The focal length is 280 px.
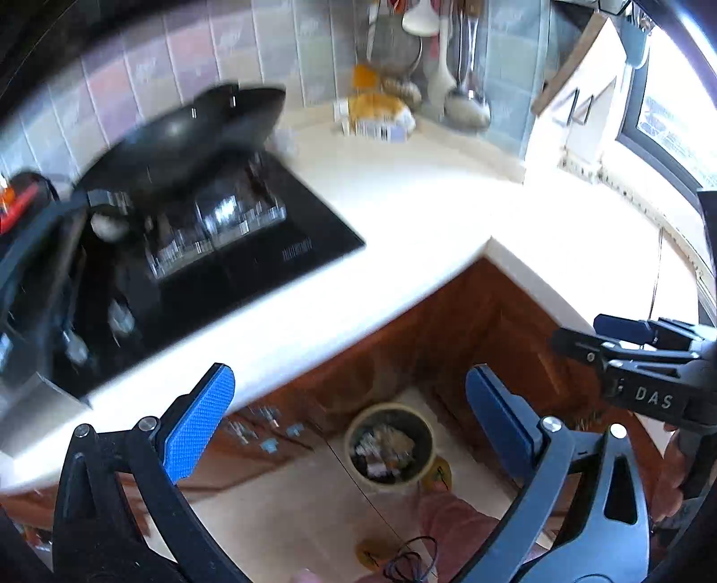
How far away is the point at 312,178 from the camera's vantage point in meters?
0.503

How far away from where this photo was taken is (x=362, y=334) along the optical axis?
32.5cm

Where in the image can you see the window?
(672,121)

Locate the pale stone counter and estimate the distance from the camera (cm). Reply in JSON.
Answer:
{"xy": [417, 197], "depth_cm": 43.9}

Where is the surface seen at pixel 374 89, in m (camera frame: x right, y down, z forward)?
(0.054, -0.493, 0.570)

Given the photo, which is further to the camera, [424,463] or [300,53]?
[424,463]

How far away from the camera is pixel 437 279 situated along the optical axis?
13.73 inches

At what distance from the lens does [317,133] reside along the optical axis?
67.2cm

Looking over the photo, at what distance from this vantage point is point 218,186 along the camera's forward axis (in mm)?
323

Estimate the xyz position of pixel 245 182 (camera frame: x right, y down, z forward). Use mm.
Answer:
(-208, -198, 479)

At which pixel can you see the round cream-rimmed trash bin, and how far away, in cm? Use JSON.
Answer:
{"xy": [389, 444], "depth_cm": 78.7}

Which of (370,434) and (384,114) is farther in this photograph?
(370,434)

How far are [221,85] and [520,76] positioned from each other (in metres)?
0.592

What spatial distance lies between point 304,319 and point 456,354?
0.439m

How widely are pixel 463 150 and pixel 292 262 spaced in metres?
0.465

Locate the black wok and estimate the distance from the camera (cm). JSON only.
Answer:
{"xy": [188, 135], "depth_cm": 43.7}

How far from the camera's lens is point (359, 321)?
30.5 centimetres

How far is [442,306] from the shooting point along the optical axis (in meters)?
0.483

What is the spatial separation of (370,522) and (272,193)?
1016 mm

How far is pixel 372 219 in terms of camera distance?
40.4cm

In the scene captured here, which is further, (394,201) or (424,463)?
(424,463)
